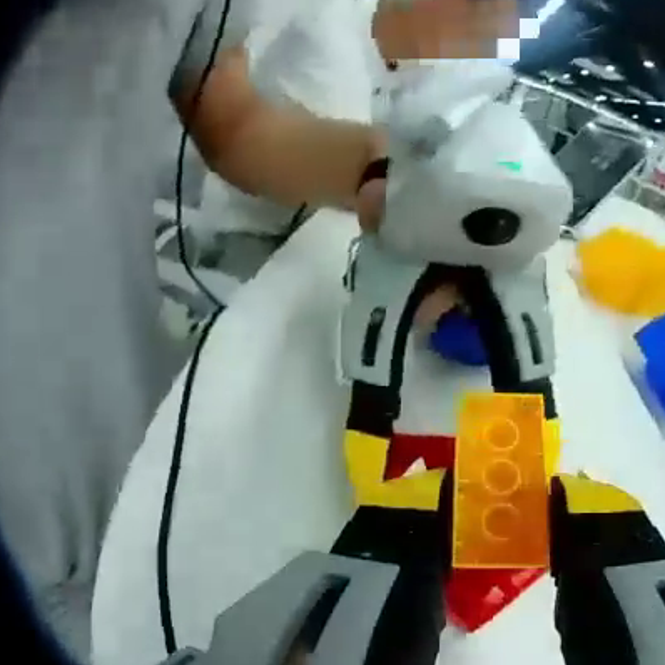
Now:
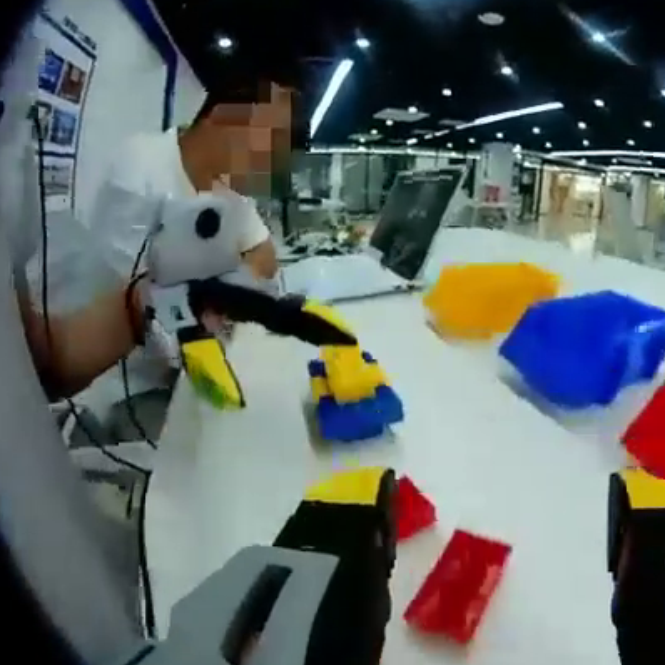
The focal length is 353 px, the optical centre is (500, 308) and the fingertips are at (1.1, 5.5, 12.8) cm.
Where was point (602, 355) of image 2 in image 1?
out of view
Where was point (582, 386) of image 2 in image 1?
out of view
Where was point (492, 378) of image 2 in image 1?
[618, 357]
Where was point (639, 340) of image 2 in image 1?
out of view
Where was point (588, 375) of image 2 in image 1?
out of view
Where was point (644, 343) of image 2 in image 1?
out of view
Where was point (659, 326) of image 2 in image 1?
out of view
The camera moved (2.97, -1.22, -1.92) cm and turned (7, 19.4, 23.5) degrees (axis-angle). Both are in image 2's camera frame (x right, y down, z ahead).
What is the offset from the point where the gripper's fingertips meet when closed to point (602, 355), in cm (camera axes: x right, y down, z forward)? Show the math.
Match in image 1: out of view, so can't triangulate
Estimated depth ≈ 29.7 cm
Right of the camera ≈ 8.9 cm
Down from the camera ≈ 4.1 cm
From the fingertips = (right, down, depth) − fingertips = (8.9, 4.1, 29.7) − (1.1, 5.5, 12.8) = (7.8, -1.4, 16.9) cm
Between the fingers? no
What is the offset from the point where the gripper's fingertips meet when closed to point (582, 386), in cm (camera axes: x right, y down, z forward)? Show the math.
Match in image 1: out of view, so can't triangulate
Estimated depth ≈ 29.9 cm
Right of the camera ≈ 7.2 cm
Down from the camera ≈ 6.9 cm
From the fingertips = (right, down, depth) − fingertips = (7.2, 6.9, 29.9) − (1.1, 5.5, 12.8) = (6.1, 1.4, 17.1) cm
Between the fingers? no
